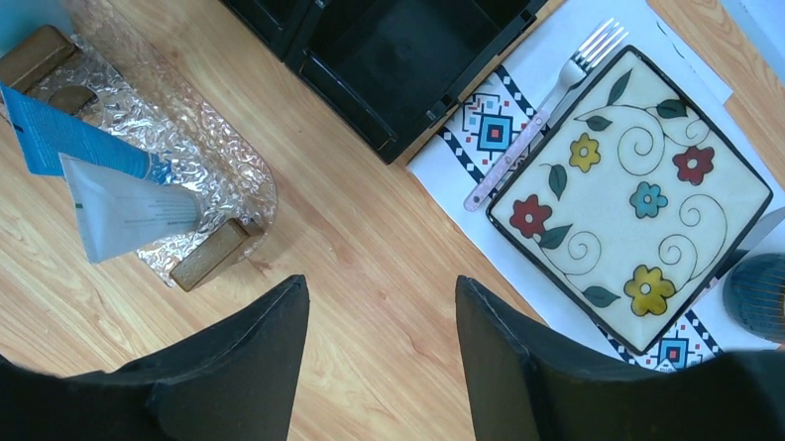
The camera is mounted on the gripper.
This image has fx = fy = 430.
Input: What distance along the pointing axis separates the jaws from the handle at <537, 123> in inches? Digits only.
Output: 9.8
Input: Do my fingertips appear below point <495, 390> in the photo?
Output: no
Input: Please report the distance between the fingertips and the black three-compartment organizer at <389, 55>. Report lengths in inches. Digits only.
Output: 11.6
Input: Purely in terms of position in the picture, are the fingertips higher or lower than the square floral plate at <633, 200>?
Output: lower
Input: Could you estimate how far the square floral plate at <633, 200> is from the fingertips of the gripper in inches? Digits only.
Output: 14.0
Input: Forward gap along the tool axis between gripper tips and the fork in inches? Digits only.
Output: 12.3
